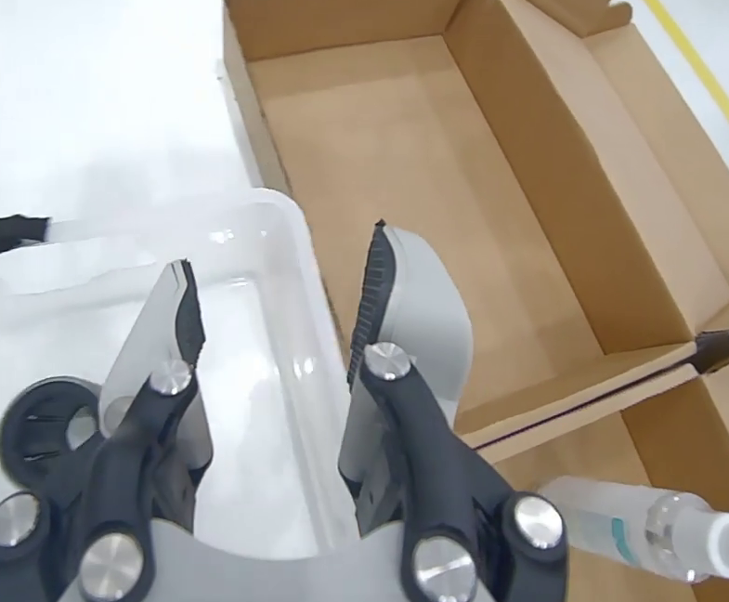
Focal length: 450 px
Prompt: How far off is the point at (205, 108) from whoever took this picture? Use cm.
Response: roughly 32.2 centimeters

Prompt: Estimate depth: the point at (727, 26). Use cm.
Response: roughly 182.3 centimeters

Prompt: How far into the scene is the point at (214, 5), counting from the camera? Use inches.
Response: roughly 13.8 inches

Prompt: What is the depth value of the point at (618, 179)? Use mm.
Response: roughly 316 millimeters

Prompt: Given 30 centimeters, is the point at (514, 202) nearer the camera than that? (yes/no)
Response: no

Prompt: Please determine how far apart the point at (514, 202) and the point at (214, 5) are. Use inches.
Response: roughly 12.1 inches

